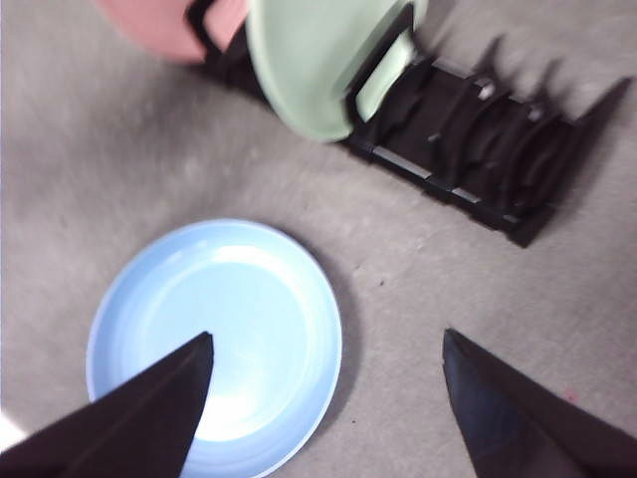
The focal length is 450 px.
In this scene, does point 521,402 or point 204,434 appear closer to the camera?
point 521,402

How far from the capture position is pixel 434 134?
32.2 centimetres

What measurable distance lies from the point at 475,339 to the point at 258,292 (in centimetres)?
17.5

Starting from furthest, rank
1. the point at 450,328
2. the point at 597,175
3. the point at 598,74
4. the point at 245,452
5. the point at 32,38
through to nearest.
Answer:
the point at 32,38 → the point at 598,74 → the point at 597,175 → the point at 450,328 → the point at 245,452

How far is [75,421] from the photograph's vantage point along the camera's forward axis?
79mm

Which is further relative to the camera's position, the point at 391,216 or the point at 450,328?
the point at 391,216

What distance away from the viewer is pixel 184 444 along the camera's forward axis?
0.104m

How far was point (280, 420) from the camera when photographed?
1.100 ft

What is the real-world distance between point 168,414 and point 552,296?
0.330m

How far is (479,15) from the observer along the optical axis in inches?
17.37

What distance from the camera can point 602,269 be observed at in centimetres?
35.2

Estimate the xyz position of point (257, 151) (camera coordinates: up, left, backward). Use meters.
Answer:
(0.081, 0.065, -0.424)

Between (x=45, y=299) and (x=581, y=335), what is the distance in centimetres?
44.5

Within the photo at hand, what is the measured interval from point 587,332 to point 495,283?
0.241ft

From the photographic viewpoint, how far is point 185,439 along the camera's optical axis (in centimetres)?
10.4

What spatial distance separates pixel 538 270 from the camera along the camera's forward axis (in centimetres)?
35.7

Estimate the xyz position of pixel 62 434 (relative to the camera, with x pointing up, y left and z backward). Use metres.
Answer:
(-0.033, 0.044, -0.075)
